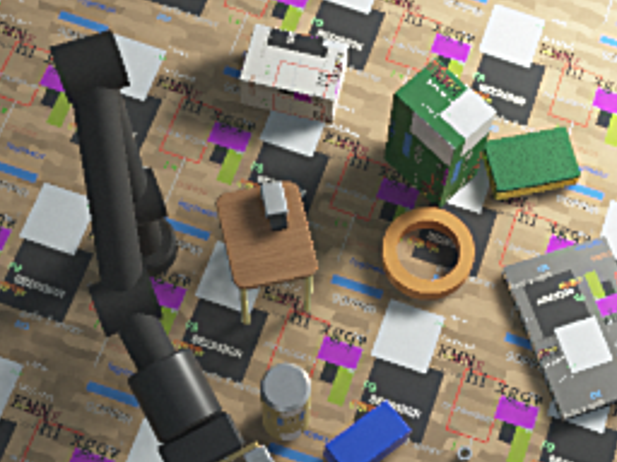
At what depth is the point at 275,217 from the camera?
137.9cm

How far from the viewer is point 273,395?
1317mm

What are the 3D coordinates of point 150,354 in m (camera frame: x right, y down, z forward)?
(-0.155, 0.124, 1.284)

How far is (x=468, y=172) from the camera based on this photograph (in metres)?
1.524

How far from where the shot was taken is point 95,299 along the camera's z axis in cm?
128.5

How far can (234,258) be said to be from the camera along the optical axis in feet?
4.503

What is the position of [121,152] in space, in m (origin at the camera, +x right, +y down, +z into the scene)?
(-0.178, -0.074, 1.265)

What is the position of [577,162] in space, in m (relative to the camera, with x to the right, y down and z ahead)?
(0.327, -0.084, 1.547)

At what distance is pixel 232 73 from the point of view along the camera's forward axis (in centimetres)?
161.6

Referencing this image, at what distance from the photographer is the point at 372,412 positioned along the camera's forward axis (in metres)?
1.398

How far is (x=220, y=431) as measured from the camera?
1276 millimetres

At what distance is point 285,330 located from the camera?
1485mm
